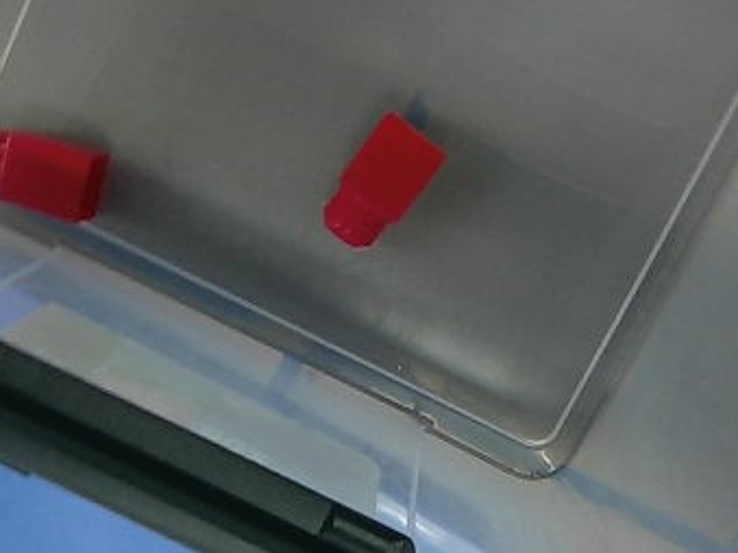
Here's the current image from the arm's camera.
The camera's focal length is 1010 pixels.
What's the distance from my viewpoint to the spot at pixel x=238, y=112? 18.2 inches
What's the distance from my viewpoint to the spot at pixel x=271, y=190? 18.4 inches
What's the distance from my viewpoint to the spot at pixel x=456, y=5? 17.9 inches
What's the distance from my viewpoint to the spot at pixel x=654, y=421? 18.3 inches
